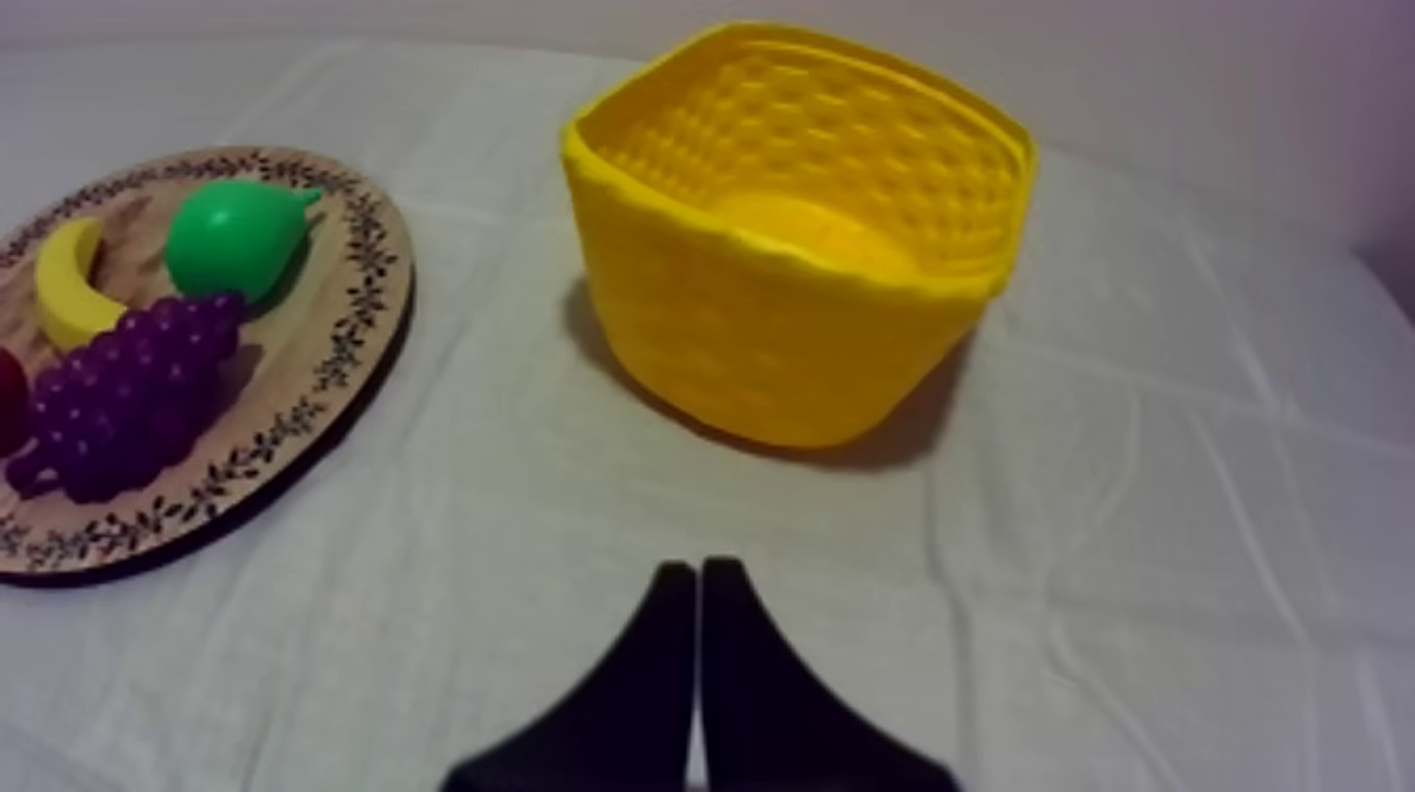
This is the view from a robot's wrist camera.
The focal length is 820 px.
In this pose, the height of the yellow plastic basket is one hundred nine millimetres.
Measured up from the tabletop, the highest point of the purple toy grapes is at fifty-one millimetres.
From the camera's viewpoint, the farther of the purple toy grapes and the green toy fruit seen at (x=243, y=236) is the green toy fruit.
